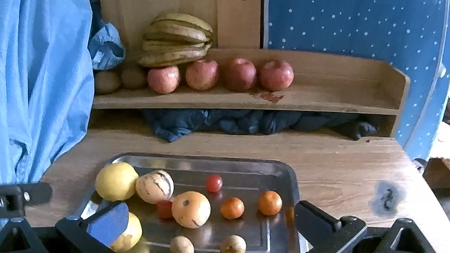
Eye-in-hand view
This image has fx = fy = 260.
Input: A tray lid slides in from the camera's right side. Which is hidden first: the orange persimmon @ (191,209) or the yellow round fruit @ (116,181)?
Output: the orange persimmon
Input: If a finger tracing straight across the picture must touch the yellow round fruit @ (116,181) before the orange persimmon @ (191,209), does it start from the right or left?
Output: left
